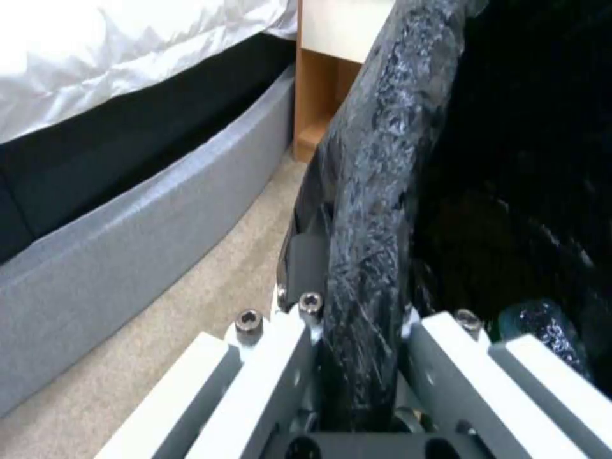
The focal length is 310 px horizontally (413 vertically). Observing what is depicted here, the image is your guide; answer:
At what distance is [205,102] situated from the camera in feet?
2.196

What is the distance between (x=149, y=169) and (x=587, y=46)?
61.7 cm

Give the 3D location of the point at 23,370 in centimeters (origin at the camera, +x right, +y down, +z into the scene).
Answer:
(-42.9, 16.3, 46.6)

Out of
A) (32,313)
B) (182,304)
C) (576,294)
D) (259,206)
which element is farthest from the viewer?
(259,206)

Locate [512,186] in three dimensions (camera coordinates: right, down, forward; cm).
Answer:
(14.9, -2.2, 22.0)

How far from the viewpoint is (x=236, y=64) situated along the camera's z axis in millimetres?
727

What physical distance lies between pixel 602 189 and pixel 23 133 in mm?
563

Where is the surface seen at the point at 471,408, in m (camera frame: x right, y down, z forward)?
(0.037, 0.030, 0.067)

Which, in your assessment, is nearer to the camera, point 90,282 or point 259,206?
point 90,282

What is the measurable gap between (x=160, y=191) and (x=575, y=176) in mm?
582

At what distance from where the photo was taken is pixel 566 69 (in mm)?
169

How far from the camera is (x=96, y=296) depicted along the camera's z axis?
1.711 ft

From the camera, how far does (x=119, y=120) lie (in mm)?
510

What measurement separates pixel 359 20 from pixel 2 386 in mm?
859

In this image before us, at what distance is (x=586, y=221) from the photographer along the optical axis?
194 mm

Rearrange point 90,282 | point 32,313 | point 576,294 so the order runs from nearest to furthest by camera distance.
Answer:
1. point 576,294
2. point 32,313
3. point 90,282

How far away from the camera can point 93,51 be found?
1.321 ft

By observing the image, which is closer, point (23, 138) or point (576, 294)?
point (576, 294)

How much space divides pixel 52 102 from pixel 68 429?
36.1 centimetres

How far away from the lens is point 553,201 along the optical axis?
8.19 inches

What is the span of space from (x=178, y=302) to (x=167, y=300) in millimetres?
23

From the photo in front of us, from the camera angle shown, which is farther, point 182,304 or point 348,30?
point 348,30

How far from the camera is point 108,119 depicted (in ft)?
1.621
